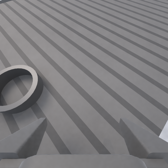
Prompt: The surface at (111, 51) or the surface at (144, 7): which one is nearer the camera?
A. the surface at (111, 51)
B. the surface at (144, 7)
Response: A

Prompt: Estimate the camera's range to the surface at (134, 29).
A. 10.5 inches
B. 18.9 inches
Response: A

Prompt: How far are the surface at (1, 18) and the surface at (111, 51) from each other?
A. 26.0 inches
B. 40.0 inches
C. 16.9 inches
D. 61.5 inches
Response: C

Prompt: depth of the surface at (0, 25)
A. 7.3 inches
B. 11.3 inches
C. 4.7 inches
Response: B

